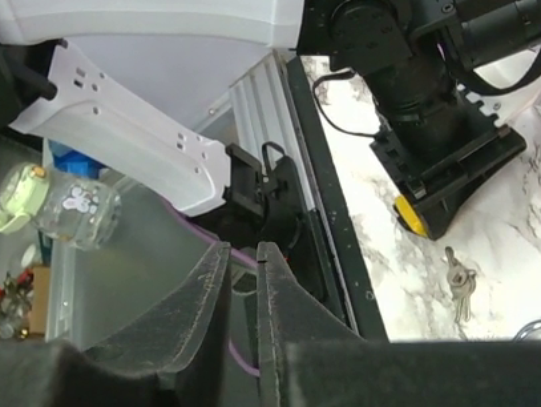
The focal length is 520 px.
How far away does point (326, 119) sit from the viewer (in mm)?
645

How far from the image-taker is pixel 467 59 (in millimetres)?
335

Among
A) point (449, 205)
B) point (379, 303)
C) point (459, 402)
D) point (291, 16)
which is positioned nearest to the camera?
point (459, 402)

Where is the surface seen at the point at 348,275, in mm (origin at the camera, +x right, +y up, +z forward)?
(81, -75, 548)

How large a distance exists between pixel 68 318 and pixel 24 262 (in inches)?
64.82

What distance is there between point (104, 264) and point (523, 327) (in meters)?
0.66

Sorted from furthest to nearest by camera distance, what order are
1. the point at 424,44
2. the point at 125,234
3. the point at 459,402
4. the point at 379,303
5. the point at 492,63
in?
the point at 125,234 > the point at 379,303 > the point at 492,63 > the point at 424,44 > the point at 459,402

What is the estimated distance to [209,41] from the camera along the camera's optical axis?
735mm

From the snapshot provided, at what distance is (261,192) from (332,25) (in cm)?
25.9

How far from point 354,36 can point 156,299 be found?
1.773 feet

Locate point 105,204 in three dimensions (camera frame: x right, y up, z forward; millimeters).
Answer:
(-274, -1, 863)

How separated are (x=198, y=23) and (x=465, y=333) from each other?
33.1 centimetres

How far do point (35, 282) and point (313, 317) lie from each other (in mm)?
2155

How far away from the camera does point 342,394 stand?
0.03 m

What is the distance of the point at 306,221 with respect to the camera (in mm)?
599

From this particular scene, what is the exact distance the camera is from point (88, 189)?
847 mm

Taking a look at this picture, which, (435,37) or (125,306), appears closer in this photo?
(435,37)

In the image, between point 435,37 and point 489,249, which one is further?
point 489,249

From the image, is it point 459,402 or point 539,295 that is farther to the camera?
point 539,295

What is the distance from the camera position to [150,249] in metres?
0.80

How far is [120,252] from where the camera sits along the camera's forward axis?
2.793 feet

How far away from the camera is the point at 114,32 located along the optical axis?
0.31 metres

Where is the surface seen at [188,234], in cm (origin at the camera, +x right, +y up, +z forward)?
(-11.8, -4.4, 74.7)
